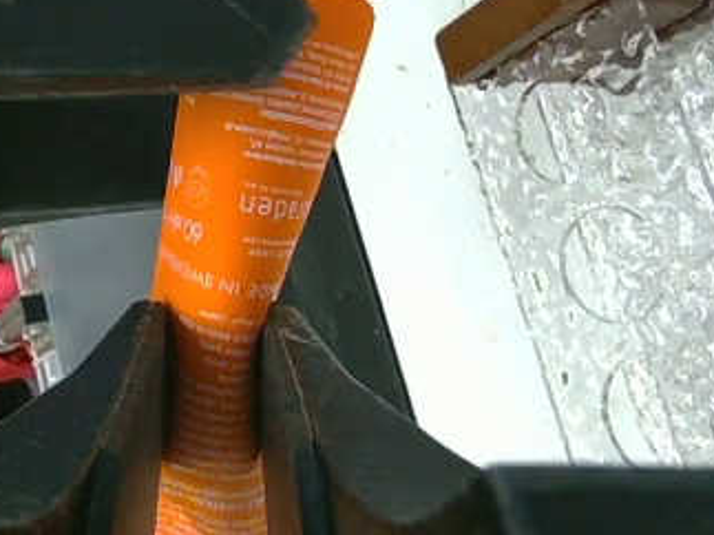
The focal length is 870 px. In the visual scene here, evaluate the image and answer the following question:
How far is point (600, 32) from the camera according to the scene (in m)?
0.27

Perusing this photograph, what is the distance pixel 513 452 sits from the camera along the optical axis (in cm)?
41.5

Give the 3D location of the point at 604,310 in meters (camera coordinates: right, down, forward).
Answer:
(0.097, 0.017, 0.366)

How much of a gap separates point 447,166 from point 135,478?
0.36 metres

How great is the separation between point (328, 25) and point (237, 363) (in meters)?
0.05

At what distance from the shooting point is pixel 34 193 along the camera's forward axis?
179mm

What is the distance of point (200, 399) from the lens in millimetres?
136

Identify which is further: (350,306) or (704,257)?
(350,306)

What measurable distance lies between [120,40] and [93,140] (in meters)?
0.08

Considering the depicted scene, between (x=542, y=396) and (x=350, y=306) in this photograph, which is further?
(x=350, y=306)

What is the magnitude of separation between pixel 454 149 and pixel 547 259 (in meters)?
0.07

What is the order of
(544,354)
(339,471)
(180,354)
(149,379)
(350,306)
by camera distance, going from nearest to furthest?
(339,471), (149,379), (180,354), (544,354), (350,306)

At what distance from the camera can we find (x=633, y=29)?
0.27m

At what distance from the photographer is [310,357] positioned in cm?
11.7

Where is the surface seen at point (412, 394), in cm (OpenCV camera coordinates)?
(2.7, 6.5, 46.3)

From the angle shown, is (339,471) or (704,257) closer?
(339,471)

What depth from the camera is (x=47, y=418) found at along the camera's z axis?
90mm

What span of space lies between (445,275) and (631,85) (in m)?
0.13

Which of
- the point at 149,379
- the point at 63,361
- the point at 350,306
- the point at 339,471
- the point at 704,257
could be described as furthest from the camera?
the point at 63,361

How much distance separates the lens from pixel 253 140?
0.12 metres

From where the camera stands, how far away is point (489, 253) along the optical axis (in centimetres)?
40.8

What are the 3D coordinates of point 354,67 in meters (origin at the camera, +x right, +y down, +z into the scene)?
(0.000, -0.029, 0.127)

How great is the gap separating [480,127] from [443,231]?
2.18 inches
